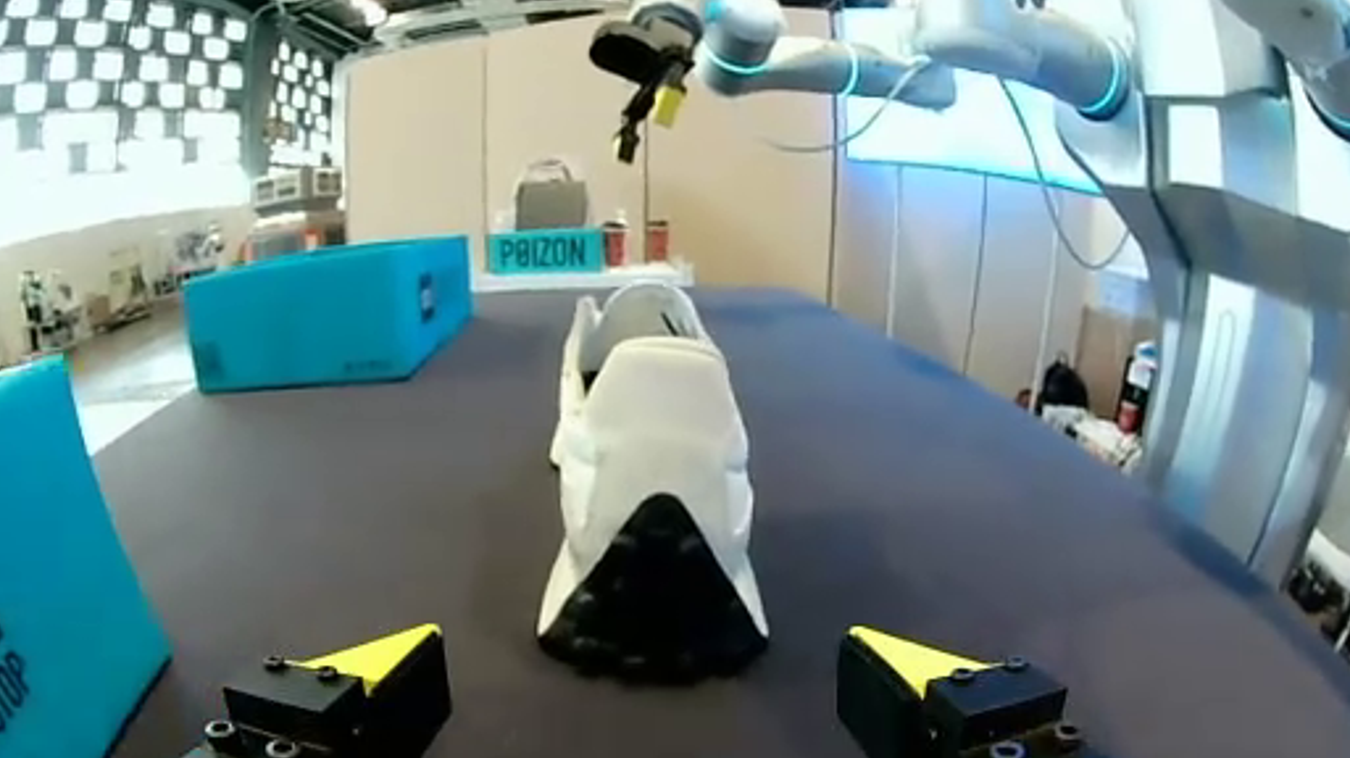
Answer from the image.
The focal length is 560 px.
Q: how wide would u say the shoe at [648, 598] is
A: 6.5cm wide.
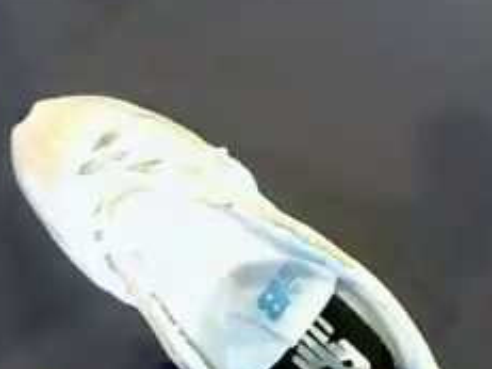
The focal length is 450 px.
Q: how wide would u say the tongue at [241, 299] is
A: 5.2cm wide.
